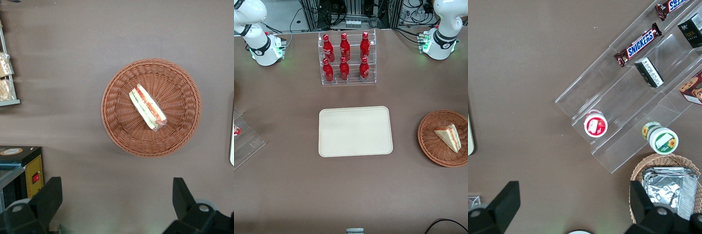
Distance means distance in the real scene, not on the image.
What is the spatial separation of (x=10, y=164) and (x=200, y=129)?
0.574 meters

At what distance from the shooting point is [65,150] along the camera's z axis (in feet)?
2.157

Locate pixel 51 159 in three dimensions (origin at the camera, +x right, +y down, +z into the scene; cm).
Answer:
(-22.4, 14.7, 66.8)

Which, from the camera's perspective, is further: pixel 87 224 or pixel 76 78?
pixel 87 224

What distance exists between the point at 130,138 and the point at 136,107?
125 mm

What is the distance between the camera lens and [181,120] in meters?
0.585

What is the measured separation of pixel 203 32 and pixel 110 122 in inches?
15.33

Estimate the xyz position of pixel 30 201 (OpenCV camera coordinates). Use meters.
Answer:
(-0.052, 0.051, 0.118)

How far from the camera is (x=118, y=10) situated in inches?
22.23

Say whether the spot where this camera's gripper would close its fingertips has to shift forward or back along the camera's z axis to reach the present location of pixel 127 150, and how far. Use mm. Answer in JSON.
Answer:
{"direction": "forward", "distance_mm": 416}

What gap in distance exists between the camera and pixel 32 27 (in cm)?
59.9

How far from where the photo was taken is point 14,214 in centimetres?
10.4

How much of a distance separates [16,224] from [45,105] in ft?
1.900

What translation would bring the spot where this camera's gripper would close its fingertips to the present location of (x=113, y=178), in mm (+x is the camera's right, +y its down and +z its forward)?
(-14, 159, 495)

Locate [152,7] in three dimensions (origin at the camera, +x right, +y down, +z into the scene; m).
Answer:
(0.105, -0.324, 0.553)

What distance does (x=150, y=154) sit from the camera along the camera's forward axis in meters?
0.576

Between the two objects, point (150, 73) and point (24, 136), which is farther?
point (24, 136)

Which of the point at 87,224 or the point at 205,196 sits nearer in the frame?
the point at 205,196

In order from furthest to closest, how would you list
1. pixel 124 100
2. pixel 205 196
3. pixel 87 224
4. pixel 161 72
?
pixel 87 224, pixel 205 196, pixel 124 100, pixel 161 72

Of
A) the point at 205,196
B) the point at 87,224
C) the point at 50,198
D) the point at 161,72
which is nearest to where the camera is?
the point at 50,198

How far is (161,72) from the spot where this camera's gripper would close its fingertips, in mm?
458

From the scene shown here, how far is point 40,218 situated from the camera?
0.386 ft

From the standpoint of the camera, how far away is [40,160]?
2.127ft

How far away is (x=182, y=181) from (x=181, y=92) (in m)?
0.478

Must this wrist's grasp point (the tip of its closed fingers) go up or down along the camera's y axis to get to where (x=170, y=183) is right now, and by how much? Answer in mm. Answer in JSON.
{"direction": "down", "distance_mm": 176}

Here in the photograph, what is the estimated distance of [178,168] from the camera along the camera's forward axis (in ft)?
2.065

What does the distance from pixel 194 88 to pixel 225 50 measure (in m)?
0.167
